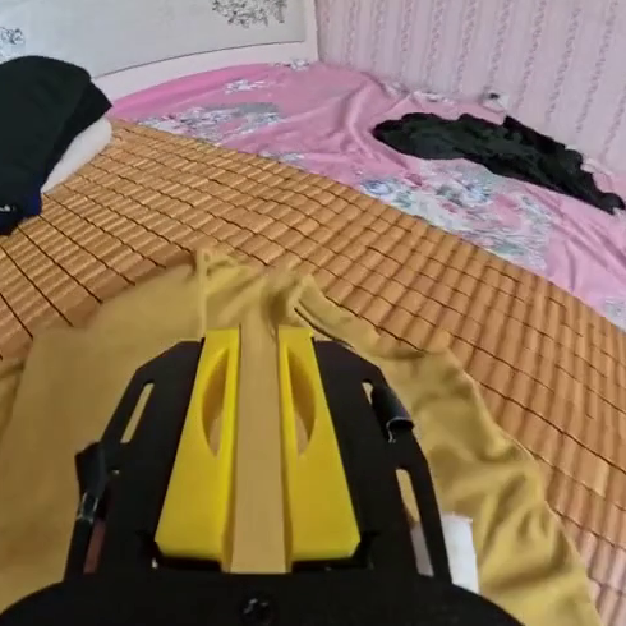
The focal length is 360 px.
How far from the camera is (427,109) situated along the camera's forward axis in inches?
41.58

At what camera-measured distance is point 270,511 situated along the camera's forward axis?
23.5cm

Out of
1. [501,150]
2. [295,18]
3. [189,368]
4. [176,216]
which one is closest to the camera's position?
[189,368]

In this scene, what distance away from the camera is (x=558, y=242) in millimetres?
570

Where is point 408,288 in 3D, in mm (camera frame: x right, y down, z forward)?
(115, -30, 426)

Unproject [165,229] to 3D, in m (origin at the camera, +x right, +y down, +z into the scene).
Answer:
(-0.198, -0.116, 0.451)

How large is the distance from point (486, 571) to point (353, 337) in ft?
0.795

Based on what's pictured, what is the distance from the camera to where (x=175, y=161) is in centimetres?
61.2

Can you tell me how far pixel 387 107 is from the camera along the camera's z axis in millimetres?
990

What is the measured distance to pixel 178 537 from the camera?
0.054 m

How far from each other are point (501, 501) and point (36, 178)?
706 mm

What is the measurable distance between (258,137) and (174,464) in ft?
2.556

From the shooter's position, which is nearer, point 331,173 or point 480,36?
point 331,173

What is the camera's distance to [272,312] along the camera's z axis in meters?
0.355

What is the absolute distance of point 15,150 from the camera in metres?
0.406

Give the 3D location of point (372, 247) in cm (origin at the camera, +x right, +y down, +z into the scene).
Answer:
(8.1, -8.8, 47.5)

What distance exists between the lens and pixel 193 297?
14.56 inches

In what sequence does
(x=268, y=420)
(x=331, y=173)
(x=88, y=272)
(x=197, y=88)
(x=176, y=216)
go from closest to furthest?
(x=268, y=420) → (x=88, y=272) → (x=176, y=216) → (x=331, y=173) → (x=197, y=88)

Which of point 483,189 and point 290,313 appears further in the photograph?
point 483,189

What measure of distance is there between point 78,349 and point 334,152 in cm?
59.6

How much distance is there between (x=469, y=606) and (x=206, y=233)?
46.6cm

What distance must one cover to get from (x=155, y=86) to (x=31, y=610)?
1.275 m

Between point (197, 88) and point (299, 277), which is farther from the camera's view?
point (197, 88)
